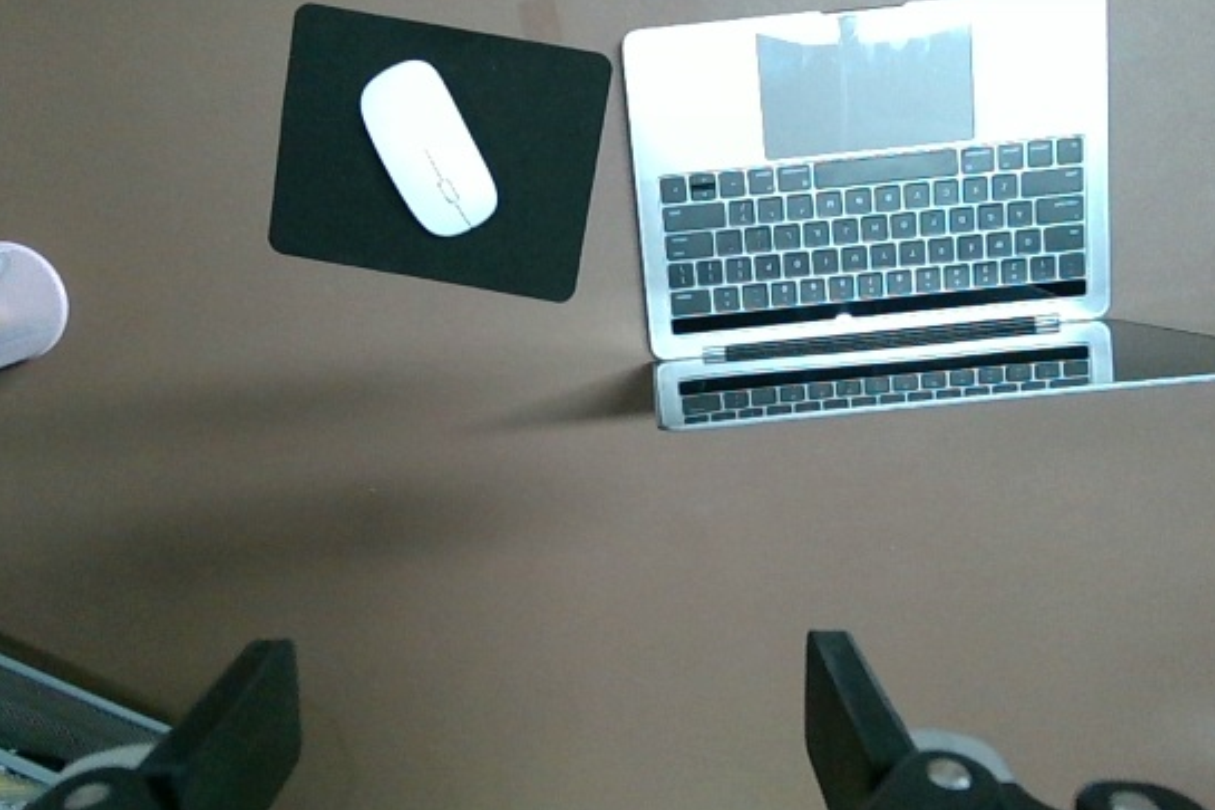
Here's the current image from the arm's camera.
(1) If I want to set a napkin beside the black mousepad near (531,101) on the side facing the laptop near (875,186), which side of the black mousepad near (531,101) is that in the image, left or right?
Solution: right
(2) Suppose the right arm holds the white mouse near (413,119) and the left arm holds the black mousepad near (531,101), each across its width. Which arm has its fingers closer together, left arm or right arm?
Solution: right arm
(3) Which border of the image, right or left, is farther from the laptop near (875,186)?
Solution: left
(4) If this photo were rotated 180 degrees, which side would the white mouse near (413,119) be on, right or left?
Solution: right
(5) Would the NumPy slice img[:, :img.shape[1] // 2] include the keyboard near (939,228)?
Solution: no
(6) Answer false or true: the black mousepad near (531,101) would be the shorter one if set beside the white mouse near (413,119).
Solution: false
